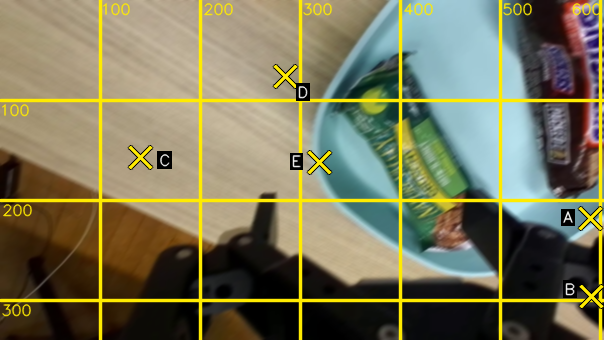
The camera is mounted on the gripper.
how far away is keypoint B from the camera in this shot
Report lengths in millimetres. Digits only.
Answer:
113
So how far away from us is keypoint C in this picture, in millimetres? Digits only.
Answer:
230
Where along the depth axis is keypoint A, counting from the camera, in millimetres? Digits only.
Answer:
224
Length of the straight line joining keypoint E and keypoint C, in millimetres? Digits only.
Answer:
120
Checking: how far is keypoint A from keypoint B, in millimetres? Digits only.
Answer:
145
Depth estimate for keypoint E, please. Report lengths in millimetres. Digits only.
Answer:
205
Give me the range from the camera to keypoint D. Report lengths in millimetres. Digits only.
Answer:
204
